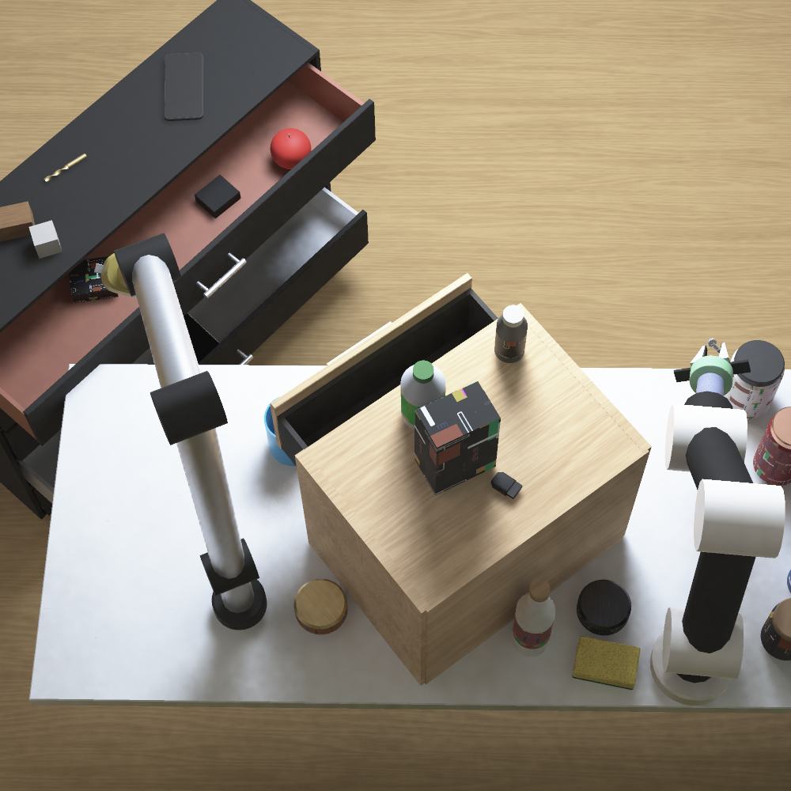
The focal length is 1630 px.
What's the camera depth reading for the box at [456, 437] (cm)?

221

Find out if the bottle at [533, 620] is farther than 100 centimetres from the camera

Yes.

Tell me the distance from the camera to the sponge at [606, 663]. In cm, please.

256

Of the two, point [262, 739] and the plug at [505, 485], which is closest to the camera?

plug at [505, 485]

